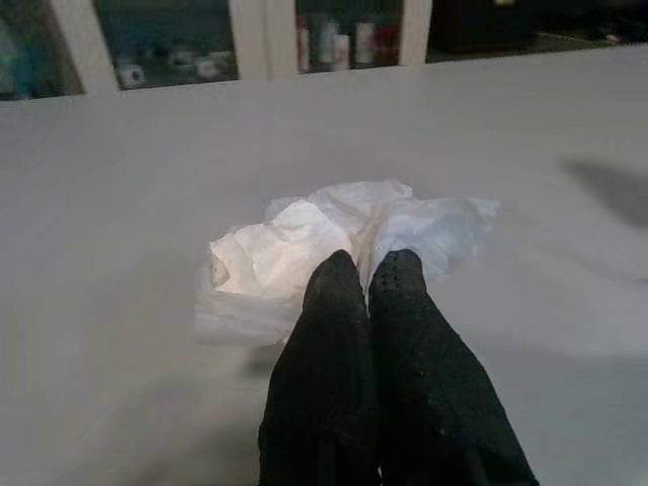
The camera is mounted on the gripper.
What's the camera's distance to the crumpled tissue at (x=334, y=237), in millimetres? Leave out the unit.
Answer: 119
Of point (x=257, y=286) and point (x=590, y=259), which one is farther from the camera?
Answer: point (x=590, y=259)
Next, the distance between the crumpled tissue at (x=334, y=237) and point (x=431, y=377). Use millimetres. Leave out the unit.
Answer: 63
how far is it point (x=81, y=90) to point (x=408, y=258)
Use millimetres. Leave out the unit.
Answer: 895
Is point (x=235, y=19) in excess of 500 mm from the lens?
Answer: Yes.
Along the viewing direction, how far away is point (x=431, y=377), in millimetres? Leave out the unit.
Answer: 61
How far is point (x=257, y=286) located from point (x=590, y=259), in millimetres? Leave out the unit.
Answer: 187
